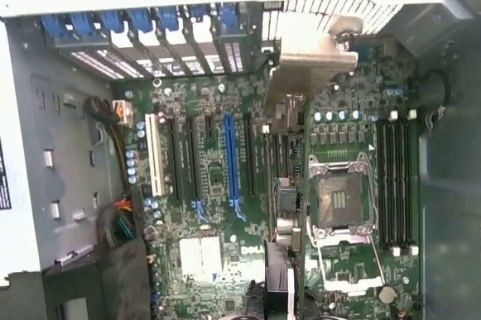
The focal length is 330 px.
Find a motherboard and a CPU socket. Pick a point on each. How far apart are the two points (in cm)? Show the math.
Motherboard: at (206, 251), depth ≈ 35.9 cm
CPU socket: at (340, 197), depth ≈ 36.3 cm
Difference across the image ≈ 16.0 cm
Depth difference = 36.3 - 35.9 = 0.4 cm
Distance = sqrt(difference across the image^2 + depth difference^2) = sqrt(16.0^2 + 0.4^2) = 16.0 cm
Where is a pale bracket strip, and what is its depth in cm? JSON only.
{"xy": [310, 53], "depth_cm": 9.8}
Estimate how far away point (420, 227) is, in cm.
36.8
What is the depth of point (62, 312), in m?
0.23
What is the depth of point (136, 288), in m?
0.31
